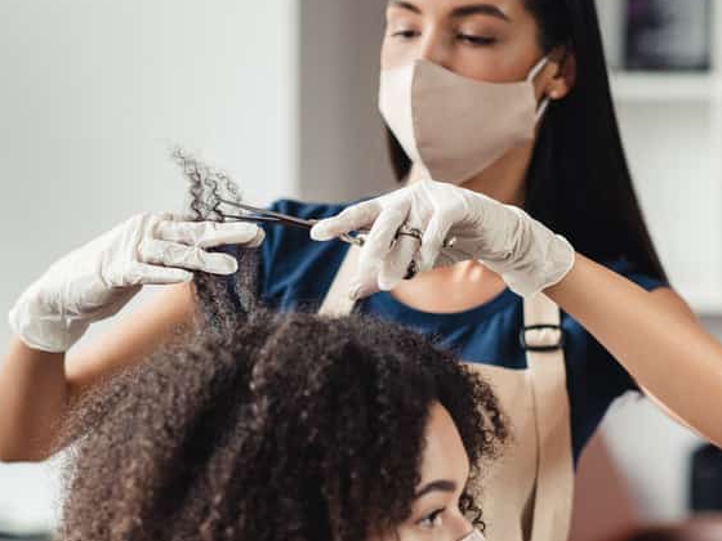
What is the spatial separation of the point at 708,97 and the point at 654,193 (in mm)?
302

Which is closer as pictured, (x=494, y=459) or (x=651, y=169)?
(x=494, y=459)

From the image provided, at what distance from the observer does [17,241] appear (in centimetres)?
249

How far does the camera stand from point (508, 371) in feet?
4.35

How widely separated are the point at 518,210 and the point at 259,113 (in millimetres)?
1347

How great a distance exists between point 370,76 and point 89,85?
1.07m

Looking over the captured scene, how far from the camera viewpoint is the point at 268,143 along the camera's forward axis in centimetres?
238

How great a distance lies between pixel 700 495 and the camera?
3332 mm

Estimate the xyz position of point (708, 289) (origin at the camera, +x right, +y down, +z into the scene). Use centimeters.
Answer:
(84, 5, 342)

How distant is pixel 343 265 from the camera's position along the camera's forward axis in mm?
1351

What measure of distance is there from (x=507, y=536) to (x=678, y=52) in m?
2.30

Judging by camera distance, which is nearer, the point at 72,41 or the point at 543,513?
the point at 543,513

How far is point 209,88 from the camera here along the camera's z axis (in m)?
2.40

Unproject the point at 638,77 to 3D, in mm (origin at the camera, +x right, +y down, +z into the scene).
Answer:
(658, -456, 3368)

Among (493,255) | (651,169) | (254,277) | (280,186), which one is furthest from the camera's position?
(651,169)

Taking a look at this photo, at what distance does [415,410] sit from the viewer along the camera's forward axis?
104 cm

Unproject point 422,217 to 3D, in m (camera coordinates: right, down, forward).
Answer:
(0.05, -0.04, 1.05)

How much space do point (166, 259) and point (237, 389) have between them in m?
0.13

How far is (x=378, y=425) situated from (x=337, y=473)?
0.16 ft

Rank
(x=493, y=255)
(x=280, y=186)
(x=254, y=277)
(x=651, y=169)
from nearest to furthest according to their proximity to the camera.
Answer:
(x=493, y=255) < (x=254, y=277) < (x=280, y=186) < (x=651, y=169)

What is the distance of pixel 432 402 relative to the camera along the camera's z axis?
107 centimetres

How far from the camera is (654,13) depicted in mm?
3407
